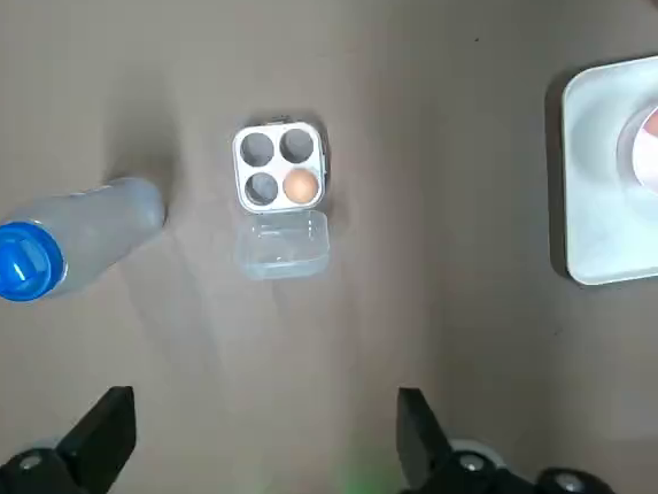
> Pushing it away from the image centre, which direction does the bottle seen at (56, 242) go: left or right?
left
> Would you advise leaving a smaller empty area for the bottle seen at (56, 242) than for the brown egg seen at (302, 183) on a desk?
no
> If I'm setting the small egg box seen at (271, 151) down, will it need more room than the brown egg seen at (302, 183)?
yes
> To shift a zoomed-in viewing window from the brown egg seen at (302, 183) over to the bottle seen at (56, 242), would the window move right or left?
left
